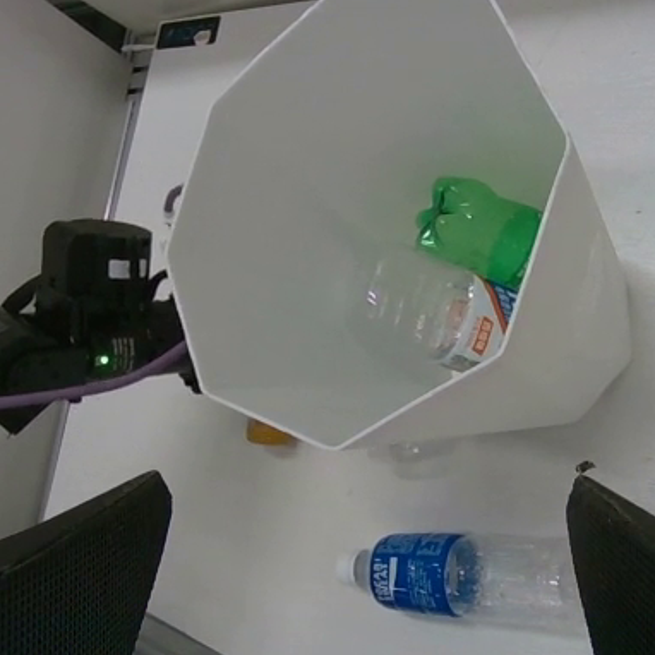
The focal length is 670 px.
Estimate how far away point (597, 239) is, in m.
0.334
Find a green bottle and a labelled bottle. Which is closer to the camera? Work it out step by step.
Green bottle: at (480, 230), depth ≈ 44.7 cm
Labelled bottle: at (491, 578), depth ≈ 54.5 cm
Depths: 44.7 < 54.5
Closer: green bottle
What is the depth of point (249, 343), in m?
0.381
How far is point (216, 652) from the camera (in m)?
0.698
